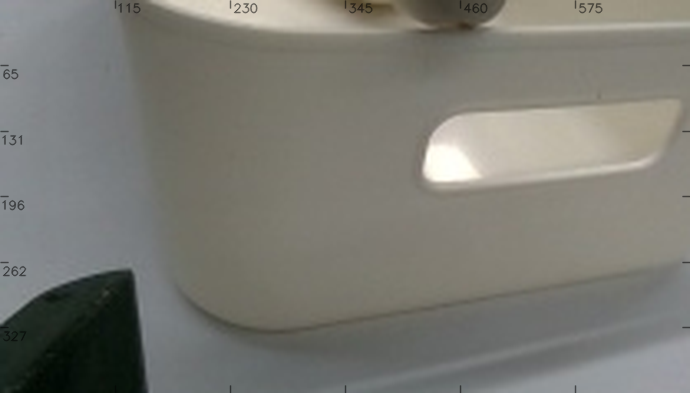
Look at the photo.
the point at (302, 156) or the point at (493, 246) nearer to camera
The point at (302, 156)
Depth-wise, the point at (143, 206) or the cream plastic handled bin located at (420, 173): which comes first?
The cream plastic handled bin located at (420, 173)
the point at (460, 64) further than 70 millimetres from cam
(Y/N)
Y
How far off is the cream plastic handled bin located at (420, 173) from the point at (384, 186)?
9 millimetres
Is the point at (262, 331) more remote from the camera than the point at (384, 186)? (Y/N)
Y
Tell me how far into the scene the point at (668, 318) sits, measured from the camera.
223 millimetres
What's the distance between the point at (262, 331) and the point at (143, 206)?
69 millimetres
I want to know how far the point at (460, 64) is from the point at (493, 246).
65 millimetres
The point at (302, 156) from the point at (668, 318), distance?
139 millimetres
